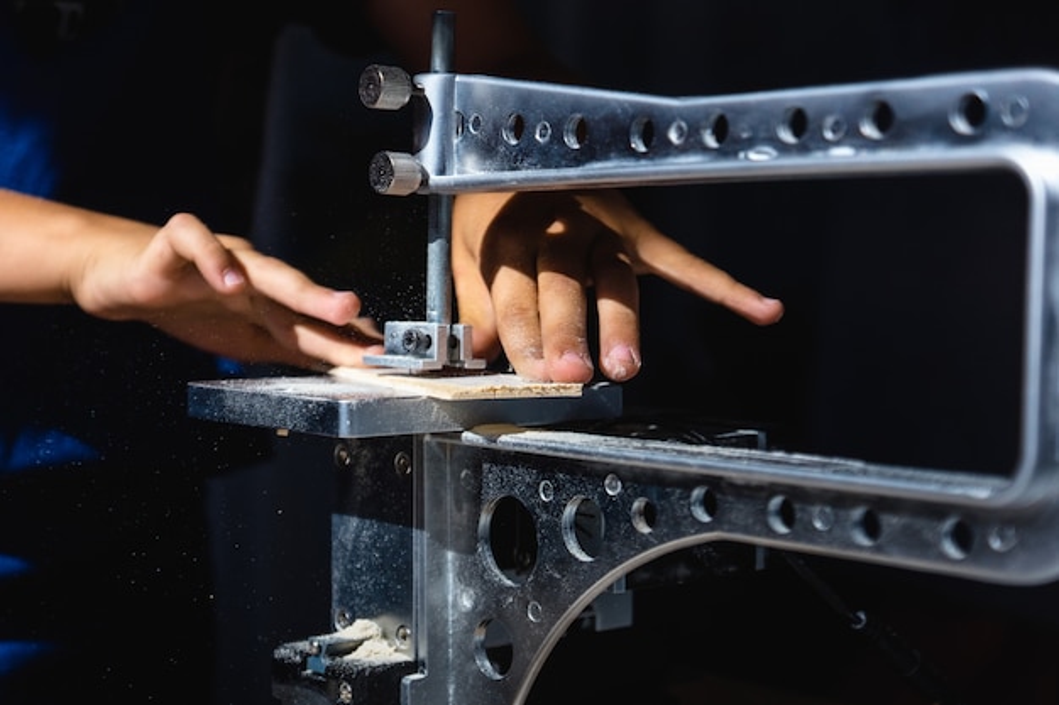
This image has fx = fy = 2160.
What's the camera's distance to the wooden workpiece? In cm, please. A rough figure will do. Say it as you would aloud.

ninety-eight centimetres

